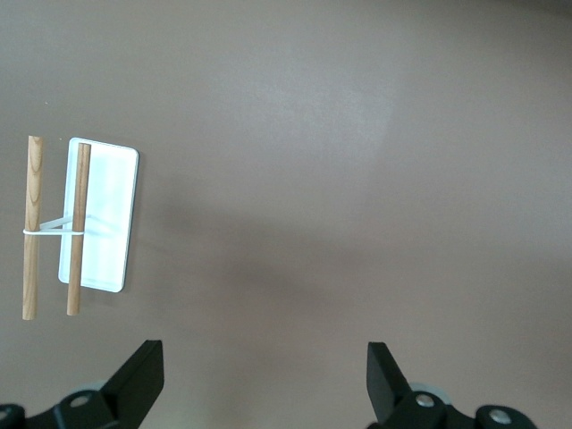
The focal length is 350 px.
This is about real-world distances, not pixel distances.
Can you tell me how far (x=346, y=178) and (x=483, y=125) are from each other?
22.0cm

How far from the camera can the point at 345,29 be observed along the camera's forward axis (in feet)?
1.627

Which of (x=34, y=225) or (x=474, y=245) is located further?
(x=474, y=245)

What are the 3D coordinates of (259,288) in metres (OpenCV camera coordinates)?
(-0.048, 0.115, 0.572)

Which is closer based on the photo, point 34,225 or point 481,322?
point 34,225

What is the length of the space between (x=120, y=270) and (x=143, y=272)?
1.44 inches

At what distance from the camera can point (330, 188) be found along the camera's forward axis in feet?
1.769

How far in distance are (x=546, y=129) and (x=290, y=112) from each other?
38.6 centimetres

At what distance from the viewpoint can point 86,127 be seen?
1.729 feet

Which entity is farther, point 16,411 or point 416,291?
point 416,291

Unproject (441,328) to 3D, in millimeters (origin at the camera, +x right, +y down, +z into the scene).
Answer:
(257, 186, 580)

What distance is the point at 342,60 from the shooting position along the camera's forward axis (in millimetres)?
504

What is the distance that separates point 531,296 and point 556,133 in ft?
0.858

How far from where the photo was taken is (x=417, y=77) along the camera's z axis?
507mm

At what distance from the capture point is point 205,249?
561 millimetres

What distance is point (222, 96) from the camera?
0.516 metres

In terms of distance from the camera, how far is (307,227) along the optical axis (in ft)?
1.809
